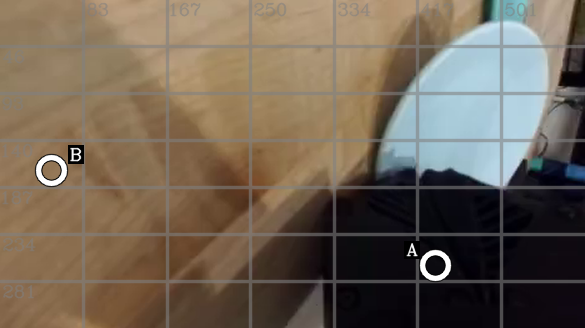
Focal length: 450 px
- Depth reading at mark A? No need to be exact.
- around 135 millimeters
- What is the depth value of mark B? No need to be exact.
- around 79 millimeters
